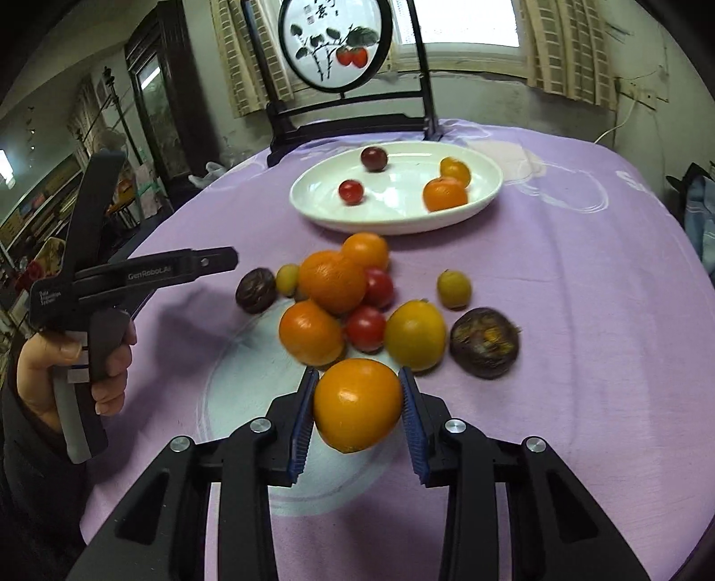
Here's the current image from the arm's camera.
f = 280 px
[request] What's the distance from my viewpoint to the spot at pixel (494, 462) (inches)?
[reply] The spot at pixel (494, 462) sits about 2.4 in away.
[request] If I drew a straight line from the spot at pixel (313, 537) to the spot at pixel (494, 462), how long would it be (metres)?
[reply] It's about 0.112 m.
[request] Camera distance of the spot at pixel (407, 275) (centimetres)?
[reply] 22.5 cm from the camera.
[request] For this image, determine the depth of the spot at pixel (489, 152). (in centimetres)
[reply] 35.9 cm.
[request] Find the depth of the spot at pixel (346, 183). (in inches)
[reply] Maybe 11.6 in.
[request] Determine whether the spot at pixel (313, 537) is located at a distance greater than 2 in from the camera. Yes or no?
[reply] yes
